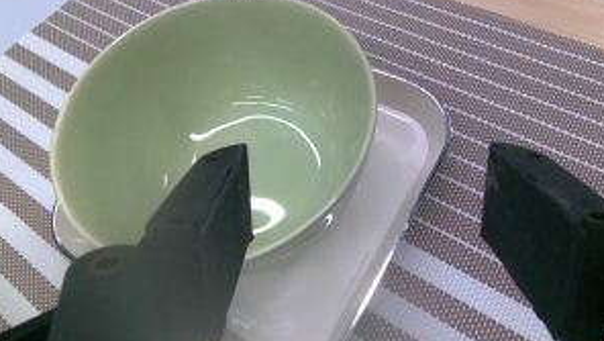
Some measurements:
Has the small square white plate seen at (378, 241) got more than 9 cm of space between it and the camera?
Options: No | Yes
Yes
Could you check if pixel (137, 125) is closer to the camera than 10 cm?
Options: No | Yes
No
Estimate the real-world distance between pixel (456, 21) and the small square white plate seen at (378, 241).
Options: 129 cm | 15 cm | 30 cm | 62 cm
15 cm
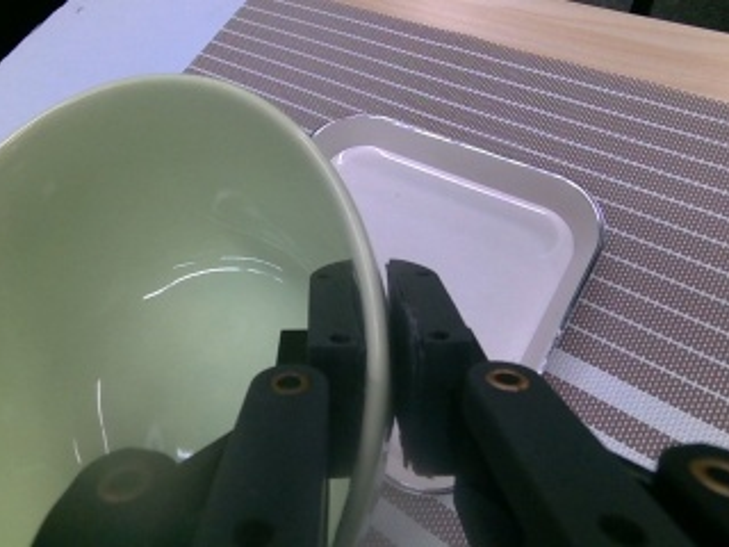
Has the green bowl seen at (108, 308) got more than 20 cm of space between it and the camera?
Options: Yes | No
No
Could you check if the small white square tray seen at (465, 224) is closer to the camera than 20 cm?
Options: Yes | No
No
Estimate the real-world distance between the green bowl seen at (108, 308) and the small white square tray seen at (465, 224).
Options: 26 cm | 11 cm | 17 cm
17 cm
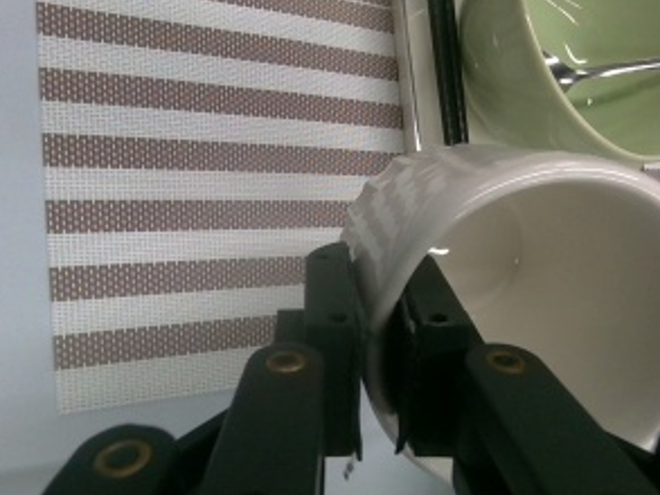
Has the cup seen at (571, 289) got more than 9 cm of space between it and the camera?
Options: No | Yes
Yes
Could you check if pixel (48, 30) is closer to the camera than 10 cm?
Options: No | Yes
No
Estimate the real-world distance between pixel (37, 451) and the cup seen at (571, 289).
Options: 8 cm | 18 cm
18 cm
